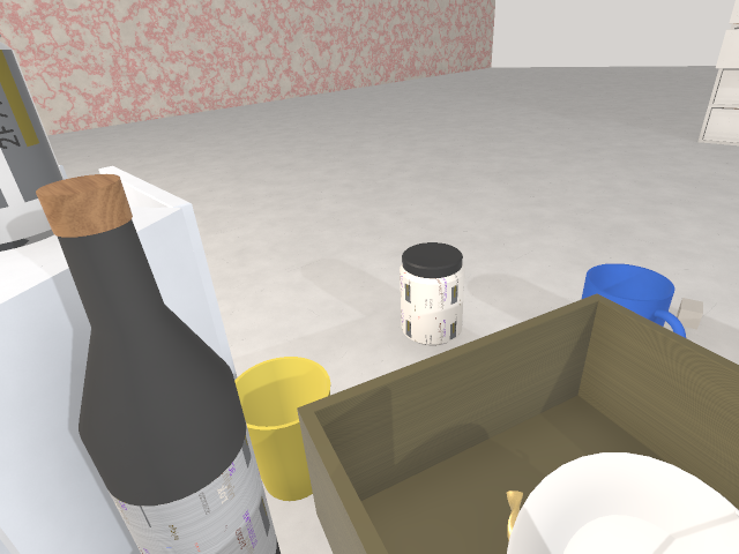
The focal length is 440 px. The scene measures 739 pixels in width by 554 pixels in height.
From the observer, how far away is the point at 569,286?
0.66 meters

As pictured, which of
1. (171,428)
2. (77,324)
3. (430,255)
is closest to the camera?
(171,428)

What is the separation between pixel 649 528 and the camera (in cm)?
28.2

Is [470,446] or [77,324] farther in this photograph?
[470,446]

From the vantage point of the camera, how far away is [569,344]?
41.7 centimetres

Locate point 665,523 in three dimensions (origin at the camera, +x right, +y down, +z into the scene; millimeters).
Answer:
(190, 158, 281)

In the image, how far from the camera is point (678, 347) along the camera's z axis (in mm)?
350

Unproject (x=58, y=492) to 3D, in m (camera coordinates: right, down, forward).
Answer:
(-0.163, 0.113, 0.230)

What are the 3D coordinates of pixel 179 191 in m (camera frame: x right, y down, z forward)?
(-0.541, -0.245, 1.252)

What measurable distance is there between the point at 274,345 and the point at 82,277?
1.329 ft

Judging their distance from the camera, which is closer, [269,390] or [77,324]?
[77,324]

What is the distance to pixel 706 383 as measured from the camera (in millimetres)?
338

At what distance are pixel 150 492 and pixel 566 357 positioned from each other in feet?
1.20

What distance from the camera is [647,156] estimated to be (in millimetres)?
1280

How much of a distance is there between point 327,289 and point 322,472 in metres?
0.44

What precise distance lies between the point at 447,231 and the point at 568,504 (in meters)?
0.64

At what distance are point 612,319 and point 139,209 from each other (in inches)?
15.83

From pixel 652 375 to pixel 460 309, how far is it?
21.7cm

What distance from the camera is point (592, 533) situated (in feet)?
0.92

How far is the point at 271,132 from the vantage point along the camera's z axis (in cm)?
202.5

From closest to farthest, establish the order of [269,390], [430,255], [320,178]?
[269,390], [430,255], [320,178]

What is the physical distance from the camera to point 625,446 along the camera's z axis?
0.40 metres
